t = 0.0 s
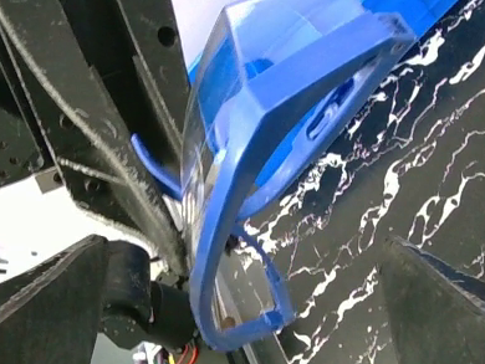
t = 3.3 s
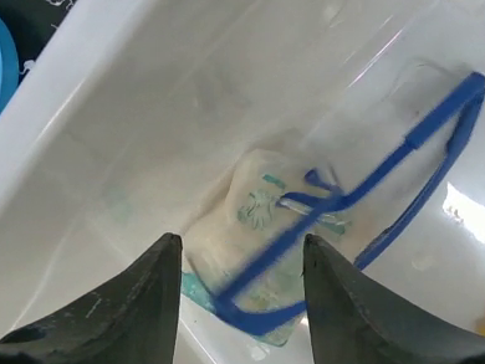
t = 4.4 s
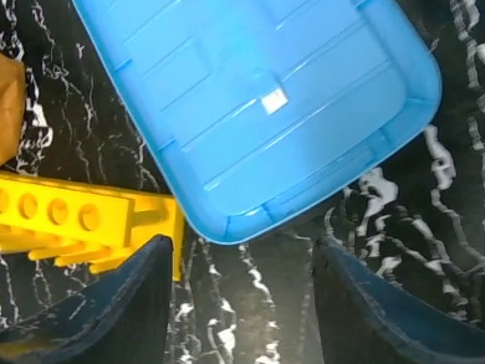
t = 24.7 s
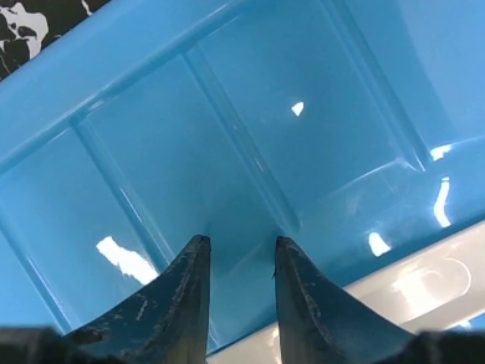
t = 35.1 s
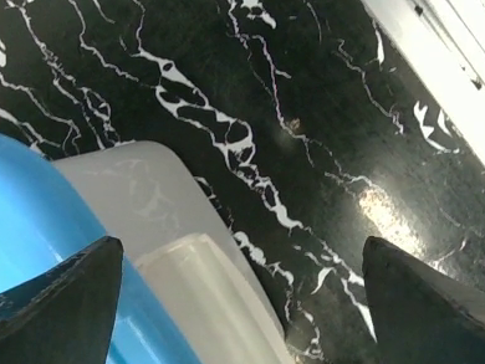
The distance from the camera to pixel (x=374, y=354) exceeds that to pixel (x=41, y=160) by 18.1 cm.
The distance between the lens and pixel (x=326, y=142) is 31.0 cm.
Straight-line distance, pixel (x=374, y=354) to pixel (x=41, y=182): 27.2 cm.
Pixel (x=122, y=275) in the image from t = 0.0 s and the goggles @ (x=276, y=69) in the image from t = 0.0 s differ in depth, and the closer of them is the goggles @ (x=276, y=69) in the image from t = 0.0 s.
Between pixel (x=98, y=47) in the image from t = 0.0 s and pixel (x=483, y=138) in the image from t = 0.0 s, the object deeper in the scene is pixel (x=483, y=138) in the image from t = 0.0 s.
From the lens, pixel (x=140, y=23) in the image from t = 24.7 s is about 14.2 cm away.
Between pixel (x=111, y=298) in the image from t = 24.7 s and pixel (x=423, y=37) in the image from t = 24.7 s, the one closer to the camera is pixel (x=423, y=37) in the image from t = 24.7 s.
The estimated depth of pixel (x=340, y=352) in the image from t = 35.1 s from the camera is 34.3 cm.
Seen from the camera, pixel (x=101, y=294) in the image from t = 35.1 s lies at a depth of 12.7 cm.
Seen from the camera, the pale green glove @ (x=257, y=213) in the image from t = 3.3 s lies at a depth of 22.8 cm.
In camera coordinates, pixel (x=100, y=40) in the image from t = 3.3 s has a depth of 10.3 cm.
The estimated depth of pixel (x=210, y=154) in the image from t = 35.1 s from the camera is 32.6 cm.
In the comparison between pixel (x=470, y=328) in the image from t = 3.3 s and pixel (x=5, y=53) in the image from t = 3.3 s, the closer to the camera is pixel (x=470, y=328) in the image from t = 3.3 s.
